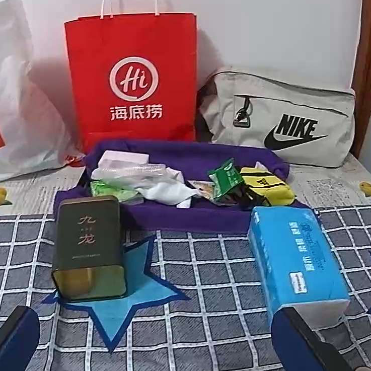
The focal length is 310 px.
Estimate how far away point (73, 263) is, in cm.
31.6
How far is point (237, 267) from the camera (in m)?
0.388
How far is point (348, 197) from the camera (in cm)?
50.4
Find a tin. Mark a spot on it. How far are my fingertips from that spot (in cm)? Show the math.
Where the fingertips would meet: pixel (155, 305), depth ≈ 13.1 cm
Tin: pixel (91, 253), depth ≈ 32.6 cm
Forward = object depth − fingertip depth = 32.6 − 13.1 = 19.5 cm
Right of the fingertips ≈ -6.9 cm
Down from the fingertips ≈ -0.4 cm
Total distance = √(forward² + right² + down²) = √(19.5² + (-6.9)² + (-0.4)²) = 20.7 cm
